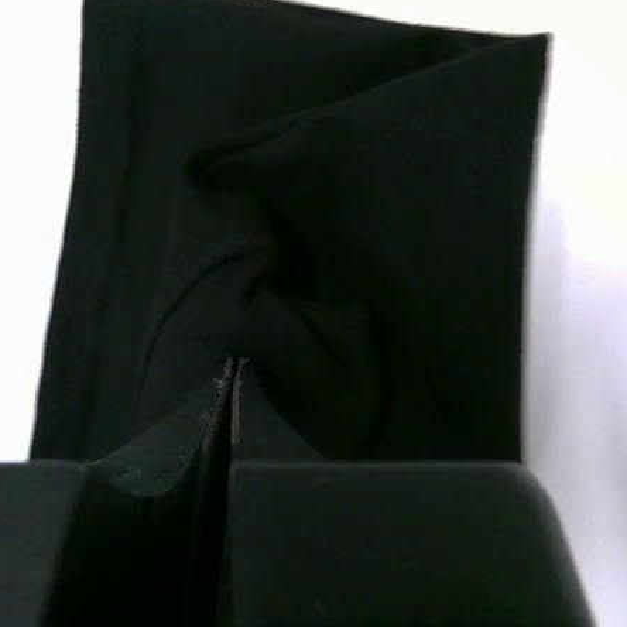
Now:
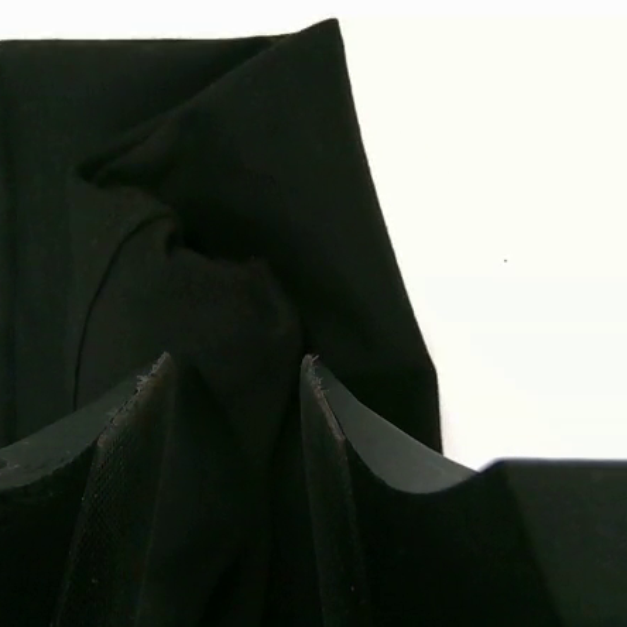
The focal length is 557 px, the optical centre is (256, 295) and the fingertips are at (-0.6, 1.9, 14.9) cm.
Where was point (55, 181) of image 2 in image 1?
[172, 161]
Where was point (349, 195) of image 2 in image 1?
[492, 266]
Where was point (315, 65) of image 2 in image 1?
[502, 92]
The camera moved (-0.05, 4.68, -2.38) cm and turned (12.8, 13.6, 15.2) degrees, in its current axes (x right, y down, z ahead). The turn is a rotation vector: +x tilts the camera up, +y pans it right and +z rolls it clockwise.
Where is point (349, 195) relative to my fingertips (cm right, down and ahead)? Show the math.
Same point in image 1: (492, 266)
Lens distortion: small
Corrected for the turn = (492, 266) rotated by (-12.8, -13.6, -15.2) degrees = (351, 348)
Parallax in y = 348 − 195 = 153 px
Pixels from centre = 348 − 295 = 53 px
Depth = (focal length × move down − pixels from centre × move ahead) / parallax = (557 × 4.68 − 53 × (-2.38)) / 153 = (2606.76 − (-126.14)) / 153 = 2732.9 / 153 = 17.9 cm
Right of the camera = (x − centre x) × depth / focal length = (349 − 256) × 17.9 / 557 = 3.0 cm
Down from the camera = (y − centre y) × depth / focal length = (195 − 295) × 17.9 / 557 = -3.2 cm
Offset = (right, down, depth) − fingertips = (3.0, -3.2, 17.9) − (-0.6, 1.9, 14.9) = (3.6, -5.1, 3.0) cm
Between the fingers? no
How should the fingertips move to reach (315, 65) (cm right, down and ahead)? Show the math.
Same point in image 1: (502, 92)
Lens distortion: small
Corrected for the turn = (502, 92) rotated by (-12.8, -13.6, -15.2) degrees = (310, 198)
Parallax in y = 198 − 65 = 133 px
Pixels from centre = 198 − 295 = -97 px
Depth = (focal length × move down − pixels from centre × move ahead) / parallax = (557 × 4.68 − (-97) × (-2.38)) / 133 = (2606.76 − 230.86) / 133 = 2375.9 / 133 = 17.9 cm
Right of the camera = (x − centre x) × depth / focal length = (315 − 256) × 17.9 / 557 = 1.9 cm
Down from the camera = (y − centre y) × depth / focal length = (65 − 295) × 17.9 / 557 = -7.4 cm
Offset = (right, down, depth) − fingertips = (1.9, -7.4, 17.9) − (-0.6, 1.9, 14.9) = (2.5, -9.3, 3.0) cm
Between the fingers? no
